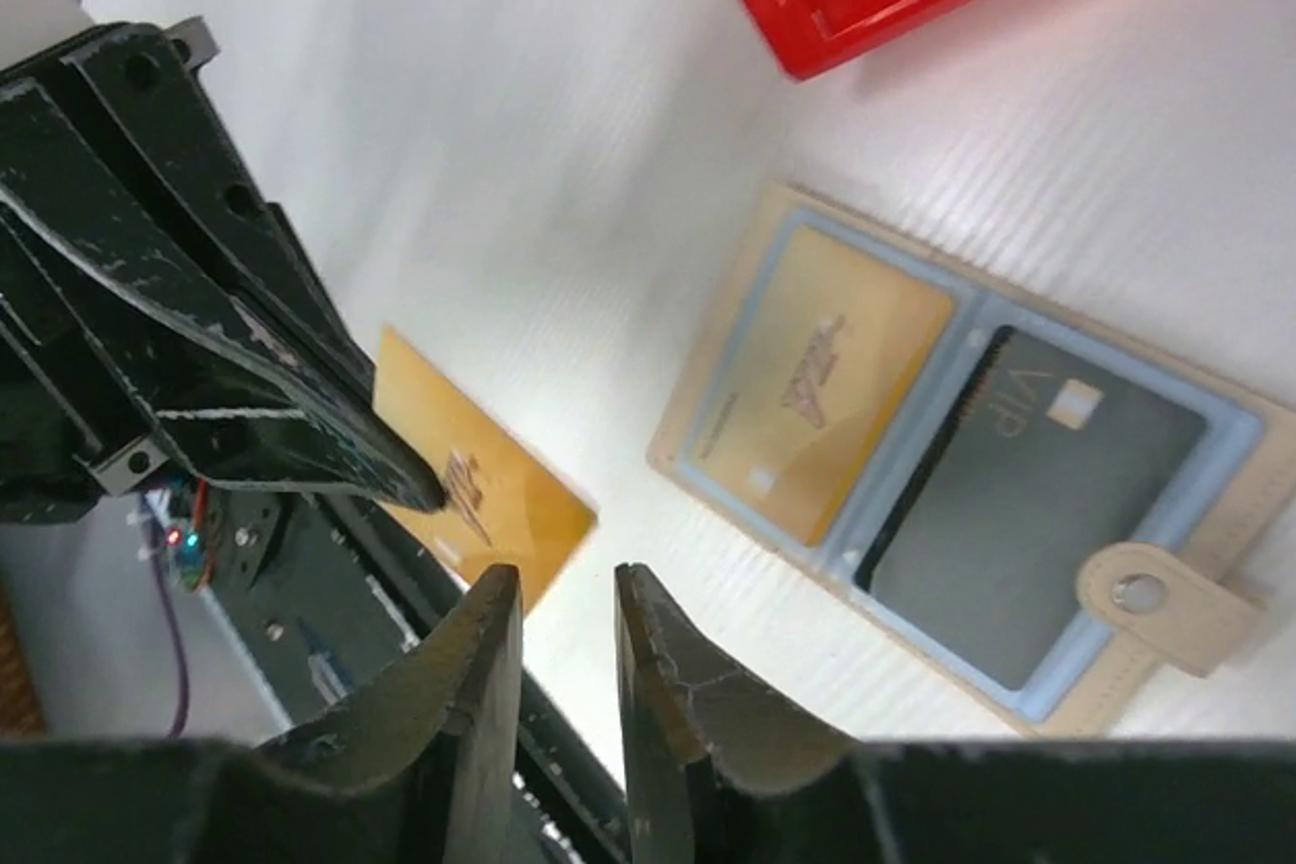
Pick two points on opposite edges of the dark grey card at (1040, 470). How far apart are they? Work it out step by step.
True size ≈ 8.5 cm
Edges: (927, 633), (1109, 372)
Size in the image = √((1109 − 927)² + (633 − 372)²) = 318 px
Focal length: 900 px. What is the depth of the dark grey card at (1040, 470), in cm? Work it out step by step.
Distance = focal length × true size ÷ size in the image = 900 × 8.5 ÷ 318 = 24.1 cm
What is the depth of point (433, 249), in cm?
38.7
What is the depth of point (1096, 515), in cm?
22.5
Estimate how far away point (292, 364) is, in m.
0.19
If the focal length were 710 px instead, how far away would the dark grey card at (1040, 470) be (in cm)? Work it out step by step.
Distance = focal length × true size ÷ size in the image = 710 × 8.5 ÷ 318 = 19.0 cm
